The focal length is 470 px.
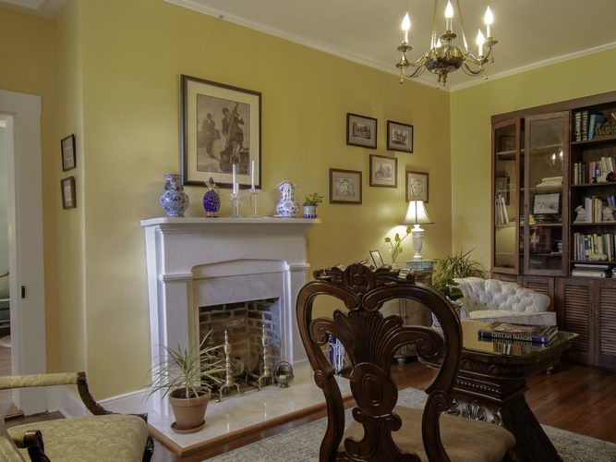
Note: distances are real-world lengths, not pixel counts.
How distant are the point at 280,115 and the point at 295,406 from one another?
2.26m

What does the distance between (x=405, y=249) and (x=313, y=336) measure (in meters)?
3.57

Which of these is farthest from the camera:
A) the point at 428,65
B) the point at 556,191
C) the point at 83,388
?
the point at 556,191

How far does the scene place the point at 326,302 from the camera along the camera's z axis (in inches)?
164

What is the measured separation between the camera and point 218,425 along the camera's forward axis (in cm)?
288

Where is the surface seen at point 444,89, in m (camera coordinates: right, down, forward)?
(1.58, -1.63, 5.40)

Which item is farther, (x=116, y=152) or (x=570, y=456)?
(x=116, y=152)

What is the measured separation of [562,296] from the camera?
4.27 metres

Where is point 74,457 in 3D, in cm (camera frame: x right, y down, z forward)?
(-79, 76, 158)

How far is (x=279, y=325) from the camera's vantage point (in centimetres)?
367

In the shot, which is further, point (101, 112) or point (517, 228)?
point (517, 228)

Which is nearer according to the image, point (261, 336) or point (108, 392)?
point (108, 392)

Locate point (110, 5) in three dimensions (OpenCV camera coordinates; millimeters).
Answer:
(-1269, -1450, 3014)

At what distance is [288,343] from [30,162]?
88.6 inches

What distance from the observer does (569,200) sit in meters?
4.22

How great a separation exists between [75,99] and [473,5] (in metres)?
2.86

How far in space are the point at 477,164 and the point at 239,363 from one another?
134 inches

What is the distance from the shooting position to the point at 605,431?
2830 millimetres

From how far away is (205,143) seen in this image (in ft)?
11.2

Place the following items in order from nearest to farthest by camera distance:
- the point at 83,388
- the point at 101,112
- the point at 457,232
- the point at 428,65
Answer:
the point at 83,388 < the point at 428,65 < the point at 101,112 < the point at 457,232

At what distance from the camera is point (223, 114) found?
11.4 feet

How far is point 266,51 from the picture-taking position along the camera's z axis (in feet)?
12.4

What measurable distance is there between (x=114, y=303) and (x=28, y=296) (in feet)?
2.29
